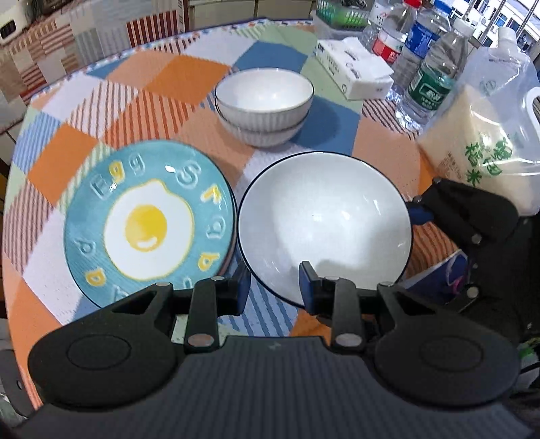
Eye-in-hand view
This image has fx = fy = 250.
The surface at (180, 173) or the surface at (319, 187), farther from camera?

The surface at (180, 173)

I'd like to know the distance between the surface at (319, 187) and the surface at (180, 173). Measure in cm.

17.0 cm

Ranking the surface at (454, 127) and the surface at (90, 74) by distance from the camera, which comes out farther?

The surface at (90, 74)

